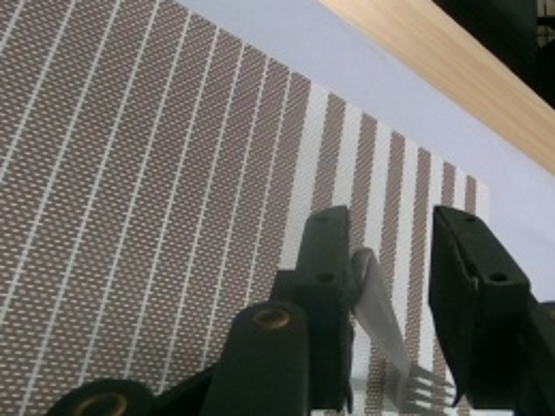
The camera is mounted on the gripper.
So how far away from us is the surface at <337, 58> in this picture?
about 0.248 meters
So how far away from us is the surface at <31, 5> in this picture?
about 0.172 meters
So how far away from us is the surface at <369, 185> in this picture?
about 0.240 meters
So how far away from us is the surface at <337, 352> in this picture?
about 0.077 meters
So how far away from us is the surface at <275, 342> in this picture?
about 0.066 meters
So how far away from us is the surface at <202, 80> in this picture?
about 0.201 meters
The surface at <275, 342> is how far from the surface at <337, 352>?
about 0.017 meters
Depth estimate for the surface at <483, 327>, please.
about 0.073 meters
